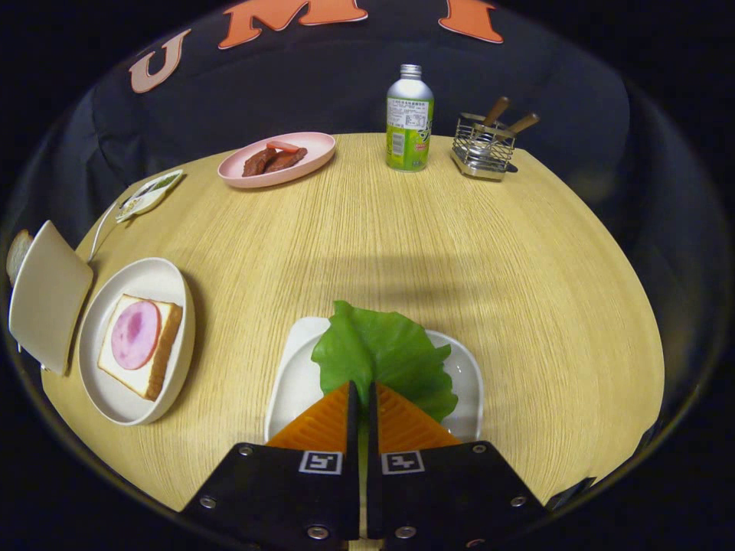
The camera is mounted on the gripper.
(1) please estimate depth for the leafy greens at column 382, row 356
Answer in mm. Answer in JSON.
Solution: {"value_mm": 151}
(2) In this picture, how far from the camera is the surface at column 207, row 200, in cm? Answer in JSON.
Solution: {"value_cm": 34.1}
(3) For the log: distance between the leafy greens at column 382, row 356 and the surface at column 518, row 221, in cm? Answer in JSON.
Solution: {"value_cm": 26.6}
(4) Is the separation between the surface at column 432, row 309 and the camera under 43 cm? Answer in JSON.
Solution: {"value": true}
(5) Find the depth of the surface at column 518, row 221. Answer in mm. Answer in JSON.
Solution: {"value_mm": 278}
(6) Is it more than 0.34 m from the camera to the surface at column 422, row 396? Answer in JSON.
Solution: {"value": false}
